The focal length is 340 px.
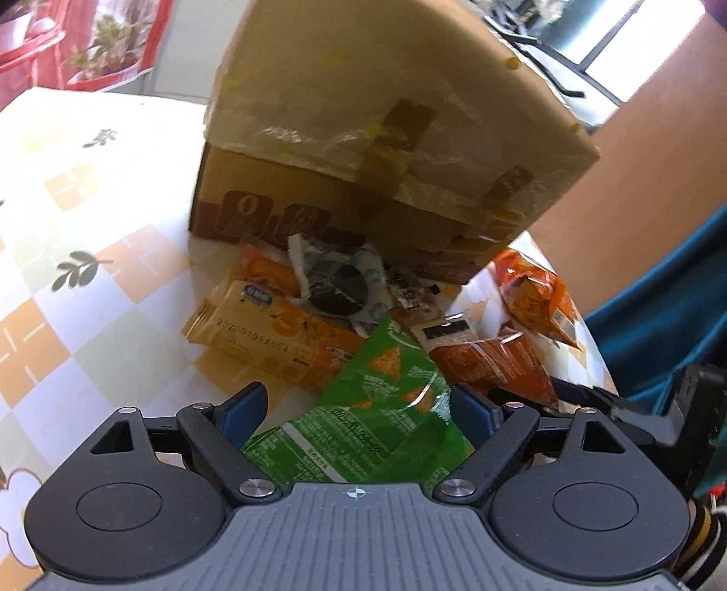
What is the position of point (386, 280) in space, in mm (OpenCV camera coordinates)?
(22, -19, 256)

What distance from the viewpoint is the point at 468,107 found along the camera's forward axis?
0.167m

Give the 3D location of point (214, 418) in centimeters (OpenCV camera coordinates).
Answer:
(-4.4, 3.5, 9.3)

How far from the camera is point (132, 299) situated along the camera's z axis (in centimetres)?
17.2

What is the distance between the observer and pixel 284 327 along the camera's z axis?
0.187m

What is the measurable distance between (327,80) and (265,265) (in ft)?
0.410

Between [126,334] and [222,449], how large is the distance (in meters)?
0.135

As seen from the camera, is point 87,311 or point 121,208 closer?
point 87,311

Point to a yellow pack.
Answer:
[255,328]

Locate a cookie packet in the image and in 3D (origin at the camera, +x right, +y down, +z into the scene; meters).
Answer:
(341,282), at (-0.011, -0.015, 0.232)

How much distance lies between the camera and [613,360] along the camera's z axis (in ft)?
1.616

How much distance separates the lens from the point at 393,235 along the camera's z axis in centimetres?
25.3

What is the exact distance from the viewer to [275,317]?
18.7cm

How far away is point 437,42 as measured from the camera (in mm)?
131

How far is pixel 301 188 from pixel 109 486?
19.0 centimetres

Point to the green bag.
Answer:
(373, 418)

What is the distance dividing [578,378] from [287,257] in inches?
16.25

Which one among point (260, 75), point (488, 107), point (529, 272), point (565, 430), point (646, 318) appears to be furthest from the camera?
point (646, 318)

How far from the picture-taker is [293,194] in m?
0.204

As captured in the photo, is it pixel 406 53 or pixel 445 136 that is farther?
pixel 445 136
